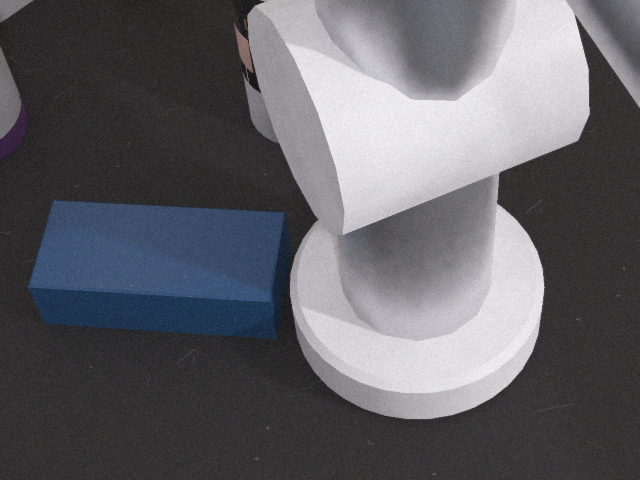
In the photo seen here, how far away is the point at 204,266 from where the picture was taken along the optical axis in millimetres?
637

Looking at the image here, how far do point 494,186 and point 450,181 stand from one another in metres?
0.06

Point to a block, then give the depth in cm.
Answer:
[162,268], 63.8 cm

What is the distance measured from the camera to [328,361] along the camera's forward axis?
1.997 ft

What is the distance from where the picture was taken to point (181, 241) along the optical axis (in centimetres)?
64.7

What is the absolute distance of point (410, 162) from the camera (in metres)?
0.47

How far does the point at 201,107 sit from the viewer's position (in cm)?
75.0

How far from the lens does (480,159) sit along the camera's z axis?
48.4 cm

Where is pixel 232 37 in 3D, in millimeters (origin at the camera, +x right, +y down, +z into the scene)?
(-54, -126, 781)

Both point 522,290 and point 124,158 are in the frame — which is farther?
point 124,158

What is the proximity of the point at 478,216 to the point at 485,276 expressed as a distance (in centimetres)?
6.3

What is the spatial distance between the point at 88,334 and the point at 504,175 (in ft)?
0.81

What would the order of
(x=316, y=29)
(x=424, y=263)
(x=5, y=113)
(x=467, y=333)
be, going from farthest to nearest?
(x=5, y=113) > (x=467, y=333) > (x=424, y=263) > (x=316, y=29)

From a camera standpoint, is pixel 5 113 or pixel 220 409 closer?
pixel 220 409

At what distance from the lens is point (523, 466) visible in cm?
60.4

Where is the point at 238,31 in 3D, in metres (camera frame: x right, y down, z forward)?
(-0.044, -0.112, 0.673)

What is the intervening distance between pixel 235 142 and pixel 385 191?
10.68 inches

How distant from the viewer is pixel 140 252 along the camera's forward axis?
645 mm
